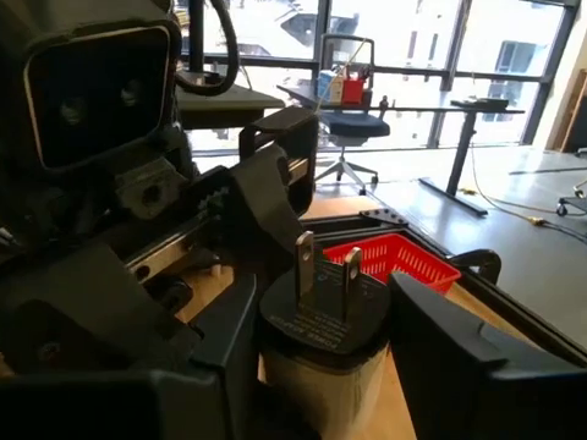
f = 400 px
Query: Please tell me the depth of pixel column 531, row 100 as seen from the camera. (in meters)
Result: 4.445
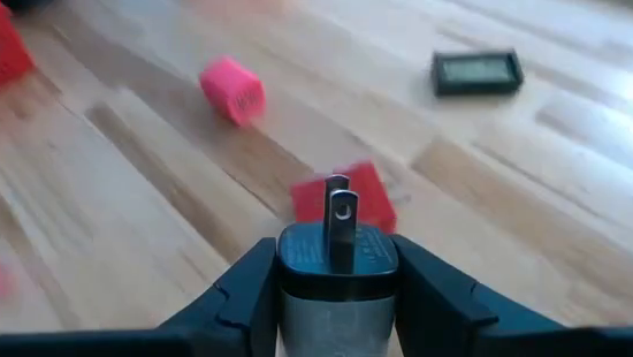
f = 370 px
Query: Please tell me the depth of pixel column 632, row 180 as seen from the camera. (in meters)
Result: 0.249
